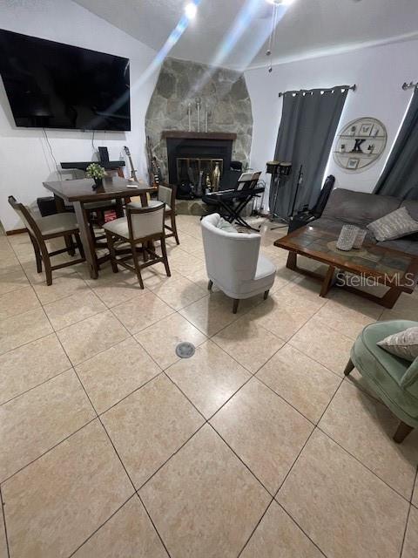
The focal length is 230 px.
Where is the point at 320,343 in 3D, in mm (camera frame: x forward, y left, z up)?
(1812, -883, -505)

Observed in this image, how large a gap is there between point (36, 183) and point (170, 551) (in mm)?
4063

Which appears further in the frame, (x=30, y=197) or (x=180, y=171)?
(x=180, y=171)

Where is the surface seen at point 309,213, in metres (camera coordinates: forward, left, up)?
(3.58, -1.57, 1.03)

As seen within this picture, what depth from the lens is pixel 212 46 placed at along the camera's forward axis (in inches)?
129

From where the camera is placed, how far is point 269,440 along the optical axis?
4.01 feet

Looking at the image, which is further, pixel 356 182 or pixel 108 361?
pixel 356 182

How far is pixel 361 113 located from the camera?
10.3ft

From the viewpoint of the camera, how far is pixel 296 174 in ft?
13.0

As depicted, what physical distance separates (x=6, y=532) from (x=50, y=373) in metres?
0.74

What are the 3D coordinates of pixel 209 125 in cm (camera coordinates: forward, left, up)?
(429, -1, 287)

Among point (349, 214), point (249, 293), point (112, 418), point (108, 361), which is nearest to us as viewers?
point (112, 418)

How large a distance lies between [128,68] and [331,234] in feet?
12.2

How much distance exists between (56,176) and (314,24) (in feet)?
12.2

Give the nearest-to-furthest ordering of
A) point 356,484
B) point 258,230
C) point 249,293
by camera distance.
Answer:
point 356,484
point 249,293
point 258,230

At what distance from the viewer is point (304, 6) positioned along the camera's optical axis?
223 cm

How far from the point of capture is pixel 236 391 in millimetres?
1447

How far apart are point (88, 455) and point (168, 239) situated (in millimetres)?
2788

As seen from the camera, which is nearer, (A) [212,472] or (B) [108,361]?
(A) [212,472]

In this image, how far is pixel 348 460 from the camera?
115cm

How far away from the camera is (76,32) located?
2877mm

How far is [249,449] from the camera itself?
1.19m

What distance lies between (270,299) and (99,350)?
5.14 ft
